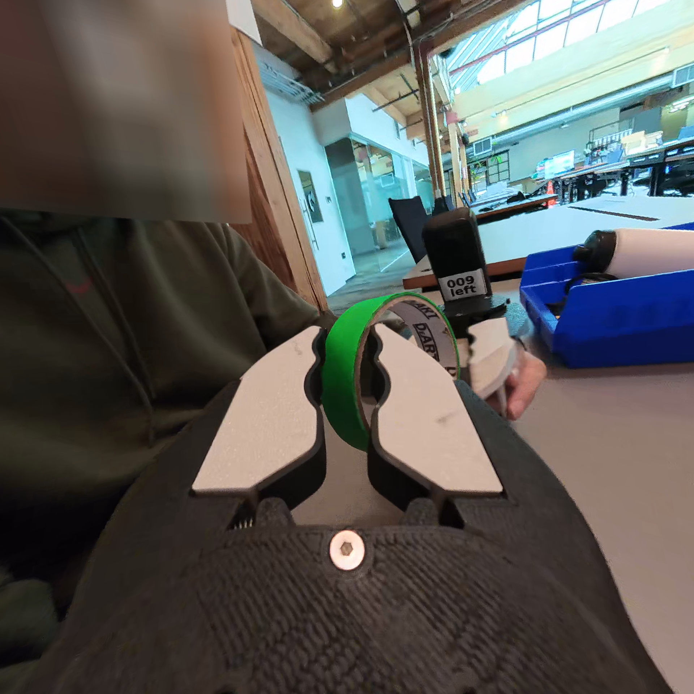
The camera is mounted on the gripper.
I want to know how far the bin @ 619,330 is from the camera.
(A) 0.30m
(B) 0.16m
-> (A) 0.30m
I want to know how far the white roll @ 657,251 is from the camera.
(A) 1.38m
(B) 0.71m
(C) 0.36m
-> (C) 0.36m
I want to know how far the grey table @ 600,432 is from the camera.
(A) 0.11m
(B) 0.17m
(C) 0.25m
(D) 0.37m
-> (C) 0.25m
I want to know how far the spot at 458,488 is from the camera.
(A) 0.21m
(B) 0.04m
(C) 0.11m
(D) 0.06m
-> (D) 0.06m
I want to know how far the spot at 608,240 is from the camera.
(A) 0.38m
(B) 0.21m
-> (A) 0.38m
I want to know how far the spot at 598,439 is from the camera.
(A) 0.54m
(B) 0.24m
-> (B) 0.24m
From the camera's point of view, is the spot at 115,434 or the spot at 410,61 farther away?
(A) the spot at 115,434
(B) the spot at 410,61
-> (B) the spot at 410,61
